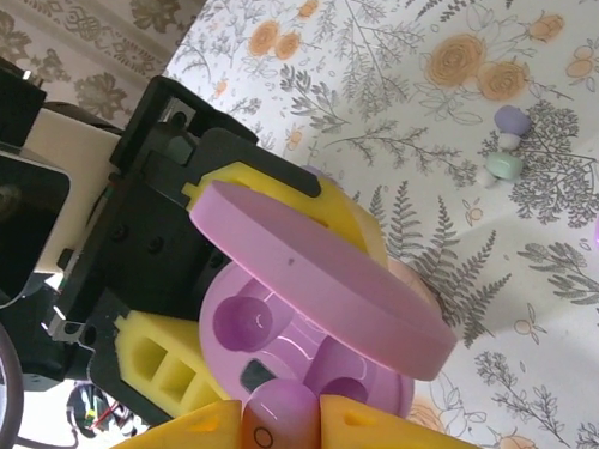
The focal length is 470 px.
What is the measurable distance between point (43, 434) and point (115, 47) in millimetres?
497

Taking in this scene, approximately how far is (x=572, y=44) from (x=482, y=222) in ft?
0.392

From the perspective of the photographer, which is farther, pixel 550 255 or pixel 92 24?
pixel 92 24

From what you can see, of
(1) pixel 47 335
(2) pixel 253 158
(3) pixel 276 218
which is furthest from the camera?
(1) pixel 47 335

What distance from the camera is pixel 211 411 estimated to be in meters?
0.082

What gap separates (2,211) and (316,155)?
305mm

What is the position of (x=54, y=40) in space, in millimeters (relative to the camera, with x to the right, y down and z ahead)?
(-306, -231, 573)

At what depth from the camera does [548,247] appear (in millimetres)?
268

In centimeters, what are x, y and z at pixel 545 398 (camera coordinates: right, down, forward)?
(12.9, 9.1, 24.7)

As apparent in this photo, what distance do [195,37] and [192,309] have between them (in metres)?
0.487

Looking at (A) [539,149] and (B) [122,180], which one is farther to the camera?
(A) [539,149]

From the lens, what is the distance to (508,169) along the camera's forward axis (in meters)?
0.284

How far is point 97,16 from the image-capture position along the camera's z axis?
58.7cm

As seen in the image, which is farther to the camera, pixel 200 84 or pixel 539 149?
pixel 200 84

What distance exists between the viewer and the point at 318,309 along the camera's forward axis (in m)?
0.075

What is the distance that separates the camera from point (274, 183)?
127 mm

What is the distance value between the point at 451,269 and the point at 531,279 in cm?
4.6

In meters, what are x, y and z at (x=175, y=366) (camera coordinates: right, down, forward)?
(-0.035, 0.040, 0.128)

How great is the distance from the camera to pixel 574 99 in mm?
283

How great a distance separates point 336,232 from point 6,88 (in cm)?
8.6

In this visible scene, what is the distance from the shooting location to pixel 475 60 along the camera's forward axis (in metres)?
0.330

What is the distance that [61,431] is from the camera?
502mm

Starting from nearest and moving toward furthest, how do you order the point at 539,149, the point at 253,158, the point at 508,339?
the point at 253,158, the point at 508,339, the point at 539,149
